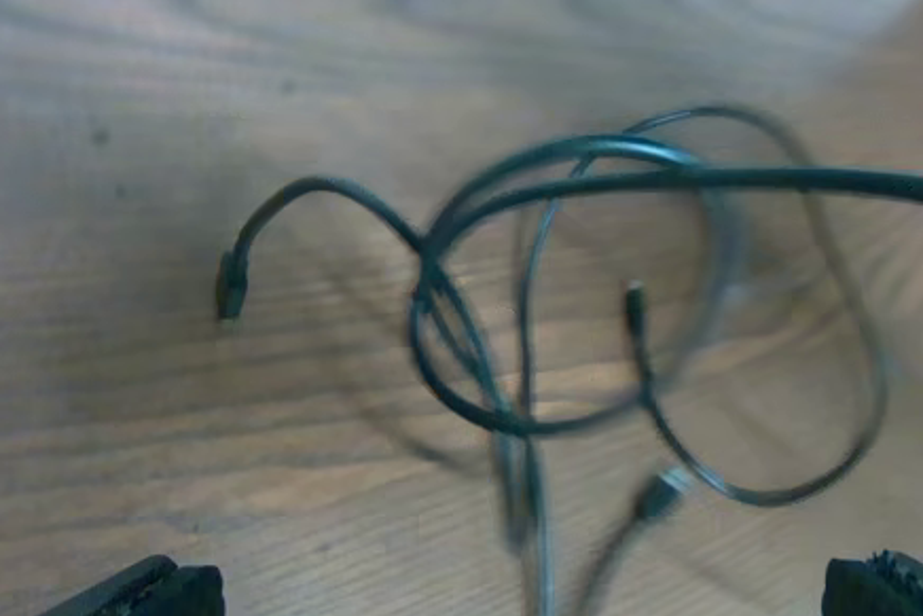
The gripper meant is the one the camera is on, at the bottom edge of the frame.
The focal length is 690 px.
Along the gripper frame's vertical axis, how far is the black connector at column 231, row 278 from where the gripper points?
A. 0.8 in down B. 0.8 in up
A
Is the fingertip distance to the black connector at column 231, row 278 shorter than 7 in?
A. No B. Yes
A
